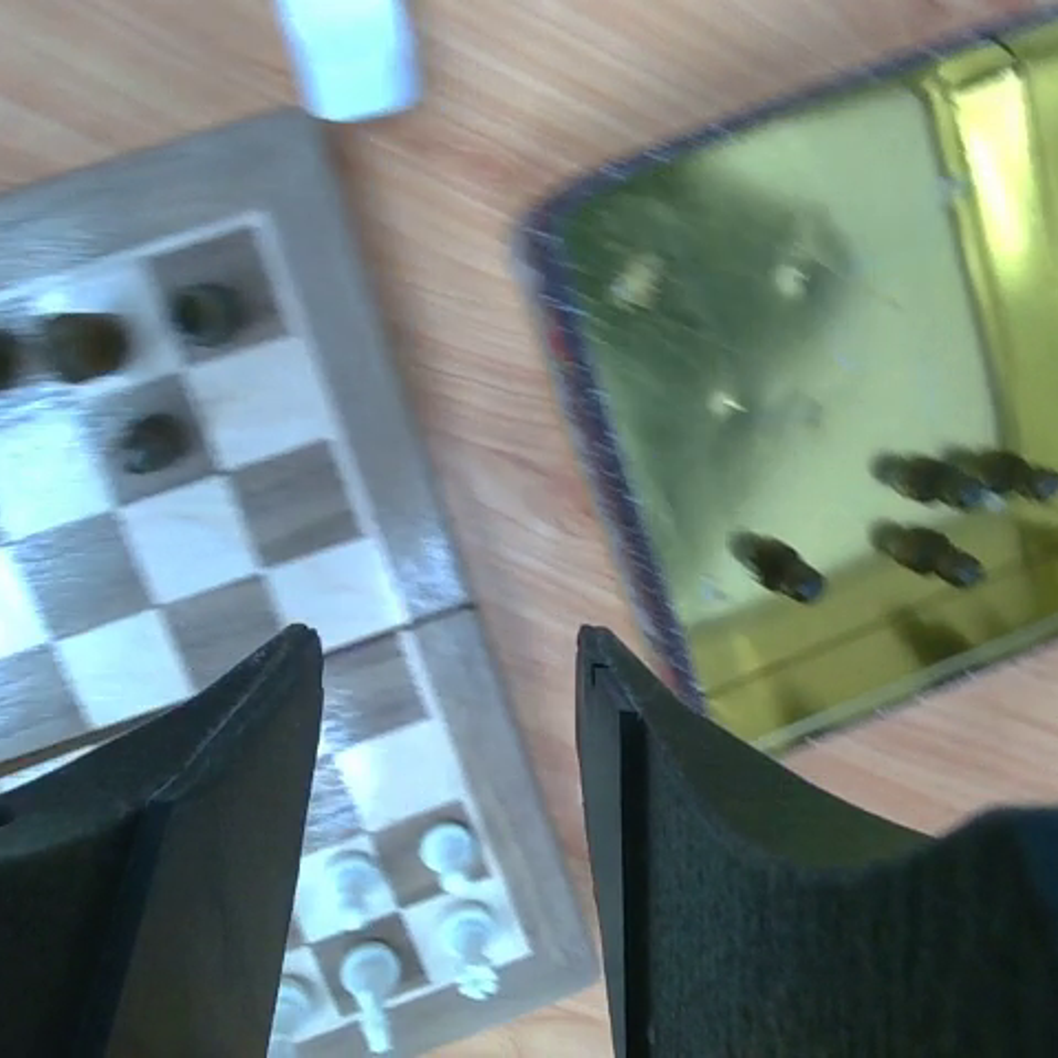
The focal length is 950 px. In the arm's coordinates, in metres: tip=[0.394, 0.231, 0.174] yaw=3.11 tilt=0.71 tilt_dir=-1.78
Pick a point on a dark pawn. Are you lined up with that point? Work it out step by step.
Dark pawn: pixel (783, 571)
Where the gripper would land, going straight down: (399, 517)
Offset right in the image ≈ 0.122 m
Offset up in the image ≈ -0.021 m
Image right, in the arm's axes = (cos(yaw), sin(yaw)) = (cos(3.11), sin(3.11)) = (-1.000, 0.032)
Image up, in the arm's axes = (-sin(yaw), cos(yaw)) = (-0.032, -1.000)
Move = offset right · image right + offset up · image up = 0.122 · (-1.000, 0.032) + (-0.021) · (-0.032, -1.000) = (-0.121, 0.025) m
Target = tip + move = (0.394, 0.231) + (-0.121, 0.025) = (0.273, 0.256) m
Length of the move = √((-0.121)² + 0.025²) = 0.124 m
Lined up (within 0.02 m)? 0.124 ≥ 0.02, so no
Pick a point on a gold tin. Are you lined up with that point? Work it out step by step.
Gold tin: pixel (867, 285)
Where the gripper would land, going straight down: (399, 517)
Offset right in the image ≈ 0.149 m
Offset up in the image ≈ 0.068 m
Image right, in the arm's axes = (cos(yaw), sin(yaw)) = (cos(3.11), sin(3.11)) = (-1.000, 0.032)
Image up, in the arm's axes = (-sin(yaw), cos(yaw)) = (-0.032, -1.000)
Move = offset right · image right + offset up · image up = 0.149 · (-1.000, 0.032) + 0.068 · (-0.032, -1.000) = (-0.151, -0.063) m
Target = tip + move = (0.394, 0.231) + (-0.151, -0.063) = (0.243, 0.168) m
Length of the move = √((-0.151)² + (-0.063)²) = 0.164 m
Lined up (within 0.02 m)? 0.164 ≥ 0.02, so no
